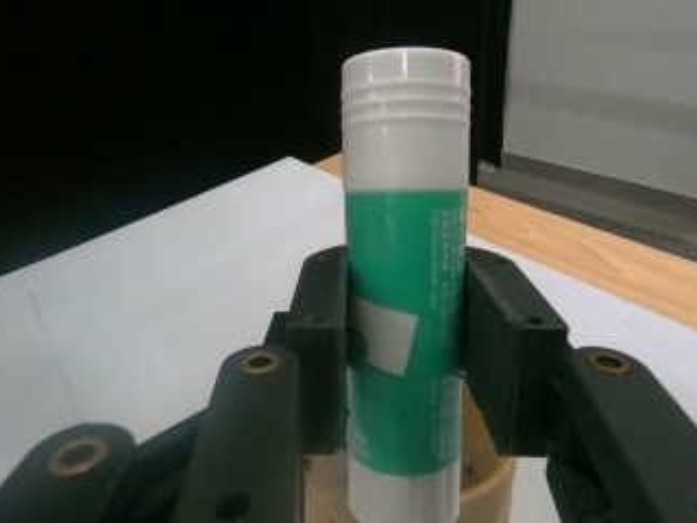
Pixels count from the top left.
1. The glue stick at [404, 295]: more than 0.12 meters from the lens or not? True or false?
False.
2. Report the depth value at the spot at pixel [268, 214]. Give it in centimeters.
Depth: 45.4 centimeters.
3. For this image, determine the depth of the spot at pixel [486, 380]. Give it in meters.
Maybe 0.084 meters.
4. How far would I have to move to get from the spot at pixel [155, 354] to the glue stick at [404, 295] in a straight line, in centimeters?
Best guess: 27.4 centimeters.
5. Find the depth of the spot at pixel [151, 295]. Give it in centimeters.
Somewhere near 37.5 centimeters.
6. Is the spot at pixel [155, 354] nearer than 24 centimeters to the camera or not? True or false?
False.
